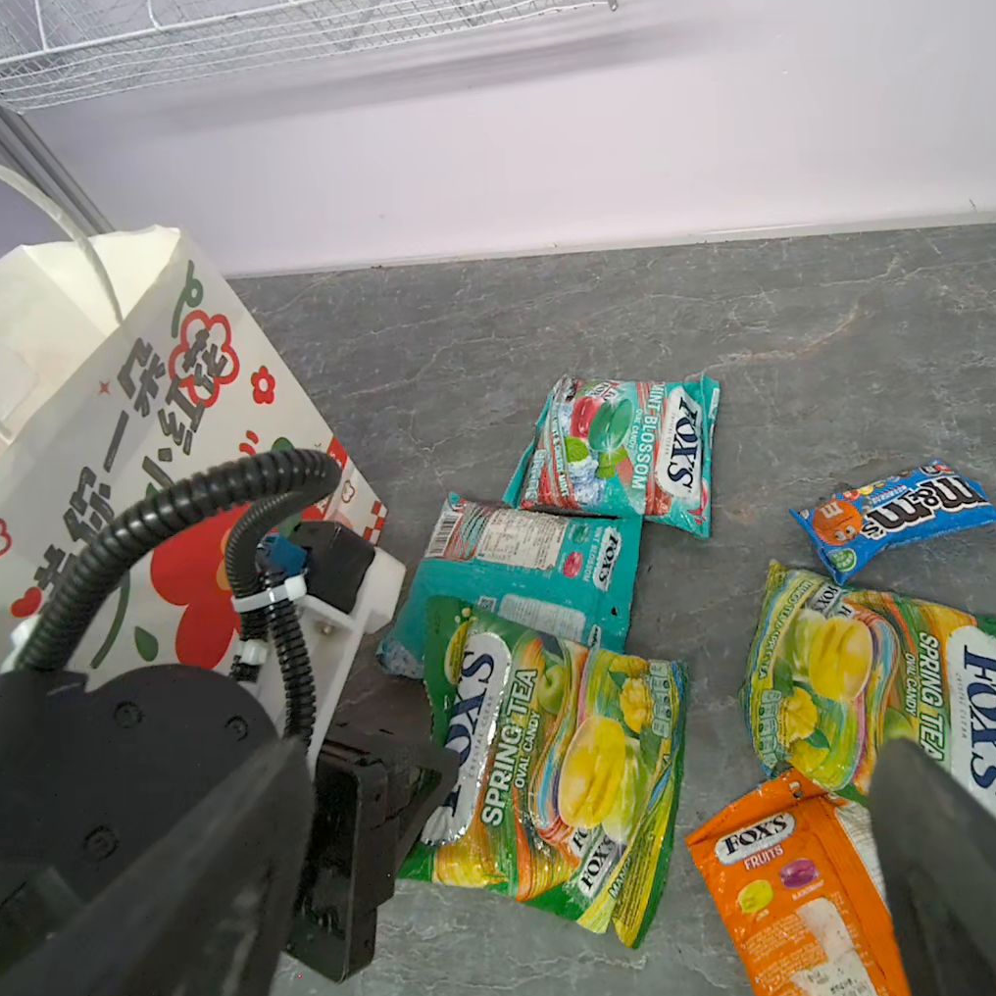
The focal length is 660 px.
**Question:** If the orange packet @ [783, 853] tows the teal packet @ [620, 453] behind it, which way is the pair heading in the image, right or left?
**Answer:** right

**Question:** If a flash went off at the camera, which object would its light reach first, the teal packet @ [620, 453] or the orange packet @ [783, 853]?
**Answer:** the orange packet

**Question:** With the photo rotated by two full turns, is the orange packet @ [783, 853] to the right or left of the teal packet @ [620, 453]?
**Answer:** right

